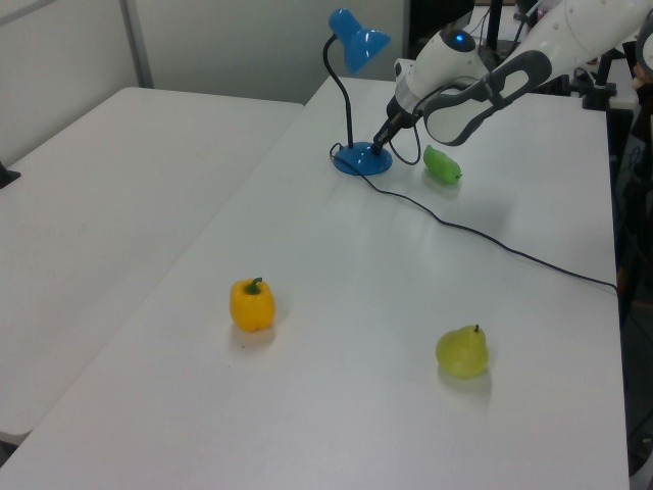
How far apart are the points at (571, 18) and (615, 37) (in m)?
0.072
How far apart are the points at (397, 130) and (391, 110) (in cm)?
5.8
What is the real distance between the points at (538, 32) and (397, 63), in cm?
35.4
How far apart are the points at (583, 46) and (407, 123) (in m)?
0.413
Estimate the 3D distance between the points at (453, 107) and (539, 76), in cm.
15.8
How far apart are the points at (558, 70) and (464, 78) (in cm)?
20.1
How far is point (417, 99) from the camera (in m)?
1.249
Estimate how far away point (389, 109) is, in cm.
132.7
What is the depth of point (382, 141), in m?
1.350
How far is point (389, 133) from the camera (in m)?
1.351
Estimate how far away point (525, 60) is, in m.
1.019
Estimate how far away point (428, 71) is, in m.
1.193
